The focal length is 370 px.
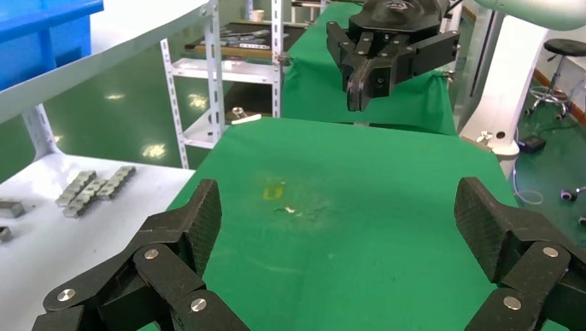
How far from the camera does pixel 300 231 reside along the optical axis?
576mm

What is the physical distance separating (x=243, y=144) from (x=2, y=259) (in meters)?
0.459

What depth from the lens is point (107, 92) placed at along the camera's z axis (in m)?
2.999

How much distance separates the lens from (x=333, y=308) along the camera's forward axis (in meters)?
0.467

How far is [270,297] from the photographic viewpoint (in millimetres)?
479

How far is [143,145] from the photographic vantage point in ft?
7.890

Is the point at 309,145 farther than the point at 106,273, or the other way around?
the point at 309,145

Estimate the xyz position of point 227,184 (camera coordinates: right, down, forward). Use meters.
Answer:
(-0.115, 0.034, 0.668)

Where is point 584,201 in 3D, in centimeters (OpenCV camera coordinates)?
(167.9, 20.9, 203.9)

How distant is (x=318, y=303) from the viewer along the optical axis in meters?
0.472

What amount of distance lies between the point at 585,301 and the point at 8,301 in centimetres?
73.2

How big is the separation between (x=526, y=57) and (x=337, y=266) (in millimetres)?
1617

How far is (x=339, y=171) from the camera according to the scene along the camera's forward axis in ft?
2.326

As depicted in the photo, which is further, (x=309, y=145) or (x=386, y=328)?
(x=309, y=145)

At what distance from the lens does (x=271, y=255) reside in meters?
0.536

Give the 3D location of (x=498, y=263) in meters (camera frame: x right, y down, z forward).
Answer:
(0.068, 0.032, 0.119)

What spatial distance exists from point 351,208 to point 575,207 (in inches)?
79.88

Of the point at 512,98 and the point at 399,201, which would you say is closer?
the point at 399,201

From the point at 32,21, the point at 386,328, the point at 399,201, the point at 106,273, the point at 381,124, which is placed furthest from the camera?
the point at 381,124

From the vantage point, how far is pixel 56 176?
853 millimetres

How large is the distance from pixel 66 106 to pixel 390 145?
2789 millimetres

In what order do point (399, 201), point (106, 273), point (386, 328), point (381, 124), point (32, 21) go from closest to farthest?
point (106, 273) < point (32, 21) < point (386, 328) < point (399, 201) < point (381, 124)

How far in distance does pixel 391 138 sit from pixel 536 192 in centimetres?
178.4
